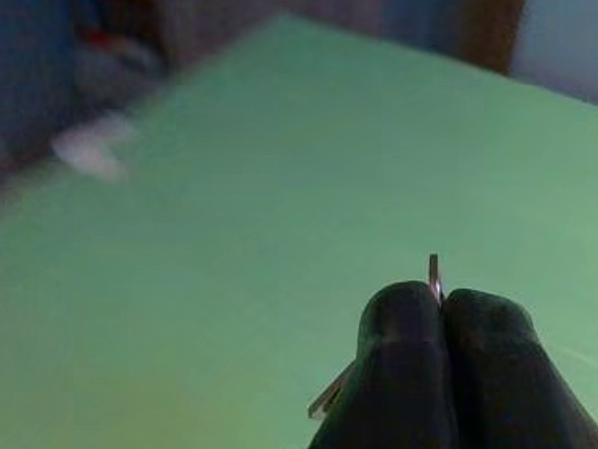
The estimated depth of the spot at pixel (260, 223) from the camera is 0.344 m.
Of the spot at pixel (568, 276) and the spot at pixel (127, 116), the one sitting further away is the spot at pixel (127, 116).
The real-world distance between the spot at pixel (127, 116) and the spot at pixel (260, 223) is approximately 0.137 m.
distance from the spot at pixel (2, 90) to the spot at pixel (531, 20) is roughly 0.814 m
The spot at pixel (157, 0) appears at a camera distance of 0.872 m.
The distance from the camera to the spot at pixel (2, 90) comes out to 1.021 m.
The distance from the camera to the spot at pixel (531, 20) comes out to 0.465 m.
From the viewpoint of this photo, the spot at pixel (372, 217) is 0.346 m away.
